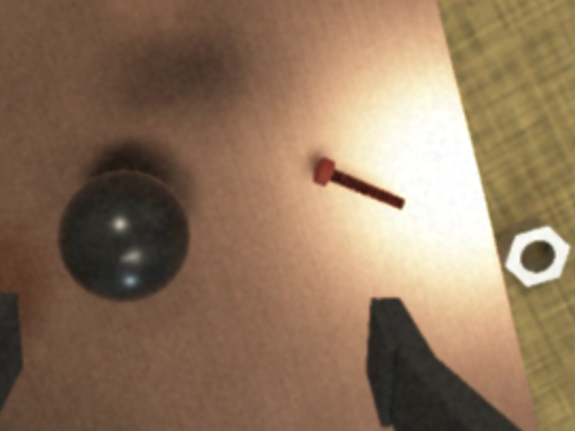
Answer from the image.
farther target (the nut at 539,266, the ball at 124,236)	The nut
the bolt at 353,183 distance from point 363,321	5.5 cm
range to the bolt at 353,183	27.9 cm
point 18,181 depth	27.8 cm
